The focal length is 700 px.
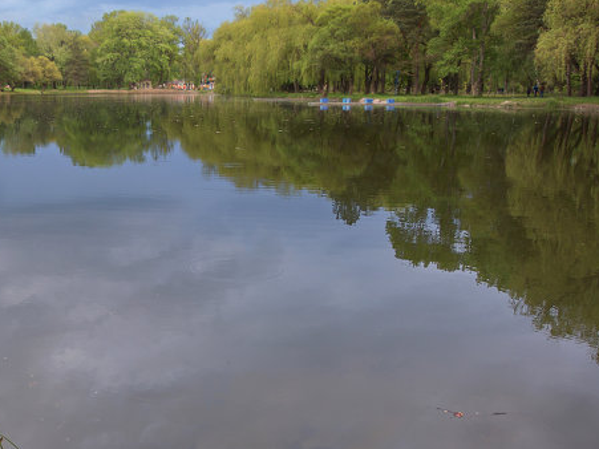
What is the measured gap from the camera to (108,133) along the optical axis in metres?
28.8

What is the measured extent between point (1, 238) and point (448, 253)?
20.9 ft

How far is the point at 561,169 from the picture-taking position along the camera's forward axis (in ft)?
58.8

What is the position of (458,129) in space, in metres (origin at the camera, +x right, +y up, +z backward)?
(6.27, 3.75, -30.45)

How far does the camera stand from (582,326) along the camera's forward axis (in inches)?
281

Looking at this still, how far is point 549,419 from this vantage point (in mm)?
5175

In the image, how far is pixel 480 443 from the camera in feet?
15.7

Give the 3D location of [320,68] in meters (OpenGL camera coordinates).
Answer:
(1.46, 13.88, -66.08)

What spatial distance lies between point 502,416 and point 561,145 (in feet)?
64.9

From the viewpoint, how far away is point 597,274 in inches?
349

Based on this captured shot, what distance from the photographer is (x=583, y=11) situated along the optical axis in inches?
1442

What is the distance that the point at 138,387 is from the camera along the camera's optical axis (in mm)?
5265

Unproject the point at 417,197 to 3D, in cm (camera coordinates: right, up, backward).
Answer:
(219, 47, -1424)

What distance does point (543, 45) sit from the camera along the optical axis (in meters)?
37.2
